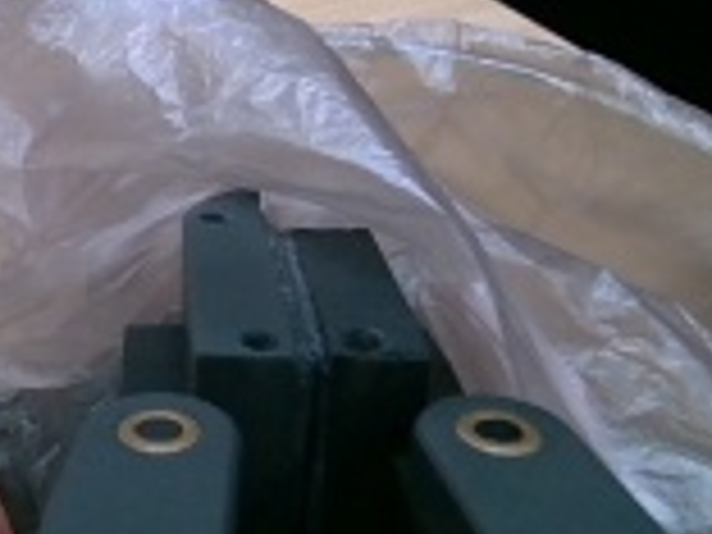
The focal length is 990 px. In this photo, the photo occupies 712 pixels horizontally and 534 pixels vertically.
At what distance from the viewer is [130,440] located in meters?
0.071

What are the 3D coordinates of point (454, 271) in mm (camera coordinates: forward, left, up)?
(123, -11, 0)

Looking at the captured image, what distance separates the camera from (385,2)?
0.598 meters

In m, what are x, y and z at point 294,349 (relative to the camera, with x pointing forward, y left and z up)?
(0.084, 0.005, -0.007)

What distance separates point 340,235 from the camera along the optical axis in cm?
11.7

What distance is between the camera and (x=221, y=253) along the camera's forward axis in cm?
10.2

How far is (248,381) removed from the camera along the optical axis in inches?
3.24

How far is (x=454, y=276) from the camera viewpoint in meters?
0.123

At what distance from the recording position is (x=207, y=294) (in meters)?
0.091

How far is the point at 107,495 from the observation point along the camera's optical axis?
2.53 inches

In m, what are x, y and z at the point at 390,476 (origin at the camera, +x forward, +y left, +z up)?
(0.086, -0.002, -0.018)

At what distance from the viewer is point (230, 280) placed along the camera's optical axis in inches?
3.70
